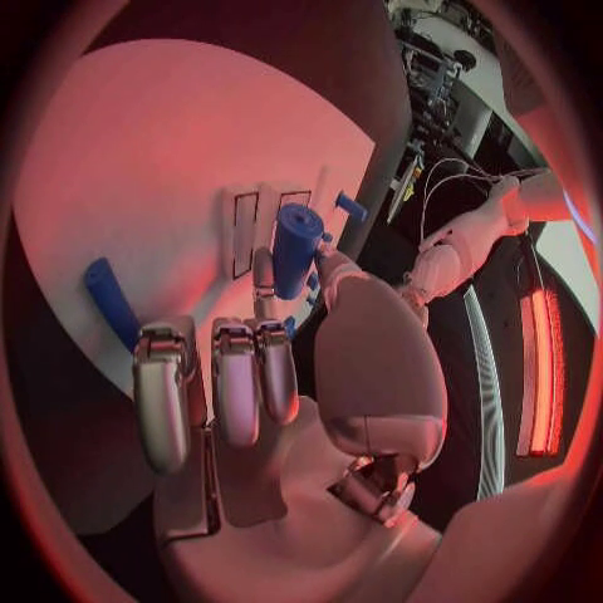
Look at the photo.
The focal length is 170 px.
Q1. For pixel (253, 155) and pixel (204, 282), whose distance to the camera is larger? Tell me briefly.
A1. Pixel (204, 282), by depth.

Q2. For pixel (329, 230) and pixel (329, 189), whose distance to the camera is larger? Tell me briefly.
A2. Pixel (329, 230), by depth.

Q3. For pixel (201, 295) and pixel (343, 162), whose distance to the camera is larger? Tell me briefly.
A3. Pixel (343, 162), by depth.

